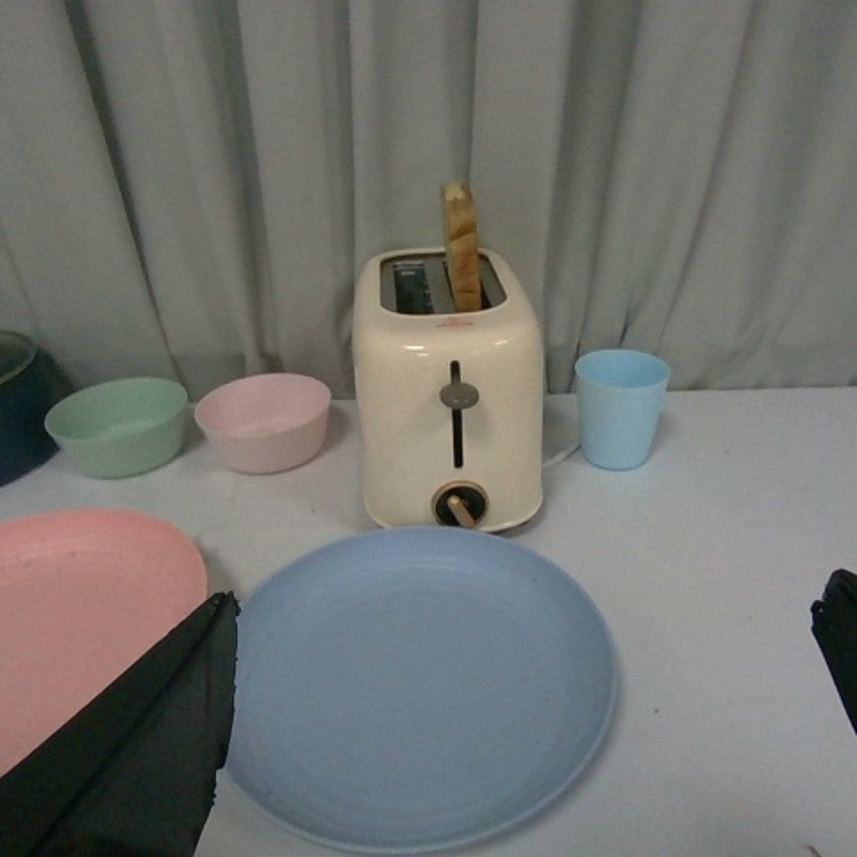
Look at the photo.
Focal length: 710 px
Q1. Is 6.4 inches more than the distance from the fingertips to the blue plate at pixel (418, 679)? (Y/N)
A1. N

